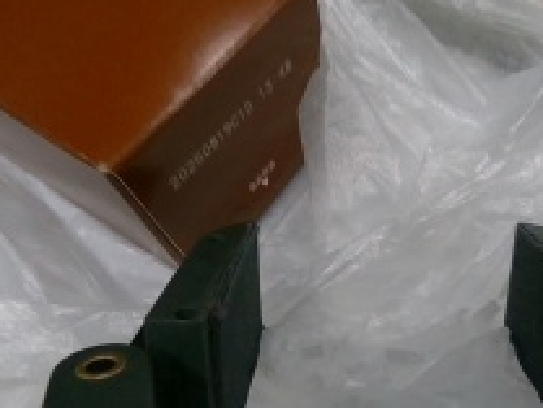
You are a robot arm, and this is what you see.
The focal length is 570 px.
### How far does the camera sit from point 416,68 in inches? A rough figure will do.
6 inches

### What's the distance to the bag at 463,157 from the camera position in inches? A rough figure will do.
5 inches

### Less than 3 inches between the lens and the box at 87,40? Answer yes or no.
No

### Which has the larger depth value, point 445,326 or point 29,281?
Point 29,281

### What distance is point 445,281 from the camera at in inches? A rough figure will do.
4 inches

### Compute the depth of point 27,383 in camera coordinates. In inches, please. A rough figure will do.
4 inches

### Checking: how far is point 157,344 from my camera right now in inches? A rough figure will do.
3 inches

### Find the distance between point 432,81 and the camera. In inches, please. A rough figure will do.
5 inches

